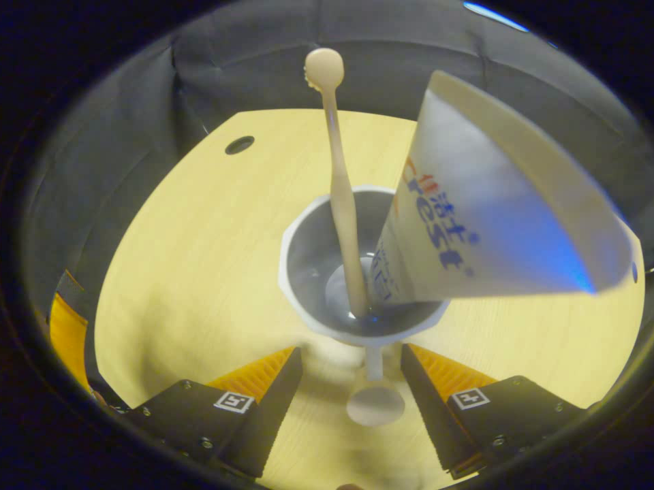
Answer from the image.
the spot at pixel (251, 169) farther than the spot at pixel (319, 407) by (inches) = 5.5
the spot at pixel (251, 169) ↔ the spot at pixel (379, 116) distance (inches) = 9.6
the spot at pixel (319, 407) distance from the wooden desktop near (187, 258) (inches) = 9.4
